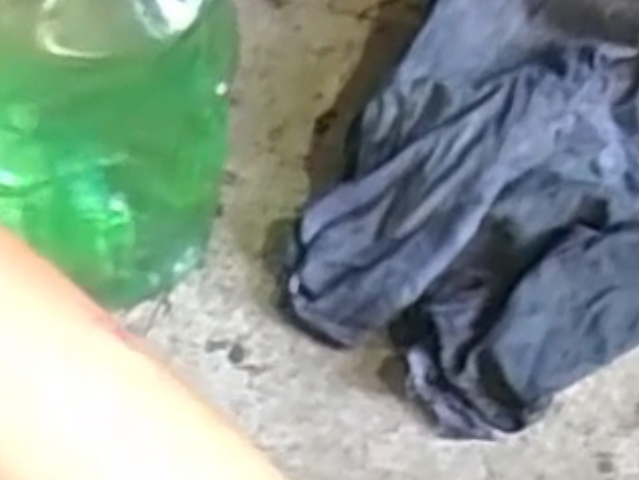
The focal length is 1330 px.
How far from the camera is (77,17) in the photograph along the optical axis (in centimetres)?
36.6

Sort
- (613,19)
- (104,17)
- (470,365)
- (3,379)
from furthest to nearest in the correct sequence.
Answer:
1. (613,19)
2. (470,365)
3. (104,17)
4. (3,379)

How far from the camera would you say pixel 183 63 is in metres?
0.402

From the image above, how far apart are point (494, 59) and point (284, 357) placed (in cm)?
13.3

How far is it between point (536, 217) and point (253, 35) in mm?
144

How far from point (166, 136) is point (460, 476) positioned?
0.473 ft

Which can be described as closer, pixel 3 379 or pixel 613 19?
pixel 3 379

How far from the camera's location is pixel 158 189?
450 millimetres

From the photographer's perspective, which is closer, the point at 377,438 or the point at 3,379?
the point at 3,379

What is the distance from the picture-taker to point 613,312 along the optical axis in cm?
44.4

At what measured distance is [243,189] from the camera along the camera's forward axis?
0.491 m

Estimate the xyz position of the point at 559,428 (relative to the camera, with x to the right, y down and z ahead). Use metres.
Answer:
(0.079, 0.062, 0.431)

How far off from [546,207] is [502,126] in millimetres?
33

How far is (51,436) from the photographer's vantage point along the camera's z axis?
0.272 metres

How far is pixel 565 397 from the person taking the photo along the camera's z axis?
0.435 meters

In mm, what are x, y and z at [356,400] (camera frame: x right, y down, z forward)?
(12, 53, 441)

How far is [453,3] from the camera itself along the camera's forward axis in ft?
1.572

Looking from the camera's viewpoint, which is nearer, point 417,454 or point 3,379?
point 3,379

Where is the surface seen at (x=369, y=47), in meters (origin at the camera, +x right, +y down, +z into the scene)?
(0.019, -0.075, 0.518)

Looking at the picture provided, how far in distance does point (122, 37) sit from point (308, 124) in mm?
141

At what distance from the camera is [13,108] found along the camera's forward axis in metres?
0.397

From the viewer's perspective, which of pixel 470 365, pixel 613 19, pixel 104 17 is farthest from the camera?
pixel 613 19

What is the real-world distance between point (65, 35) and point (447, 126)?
14.1 centimetres
